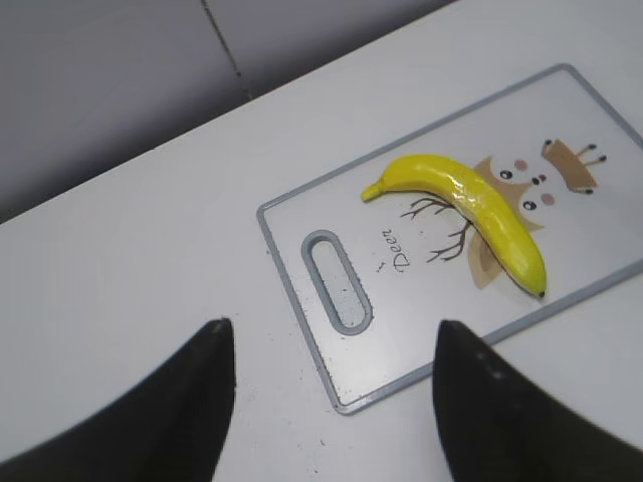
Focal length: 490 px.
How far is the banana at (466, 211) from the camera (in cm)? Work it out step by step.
True span ≈ 15.5 cm
Edge pixels: (387, 167), (539, 252)
Span in the image = √((539 - 387)² + (252 - 167)²) = 174 px
Distance = focal length × true span / span in the image = 490 × 15.5 / 174 = 43.6 cm
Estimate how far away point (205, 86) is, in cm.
59.5
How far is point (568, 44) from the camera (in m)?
0.512
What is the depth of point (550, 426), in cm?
7.5
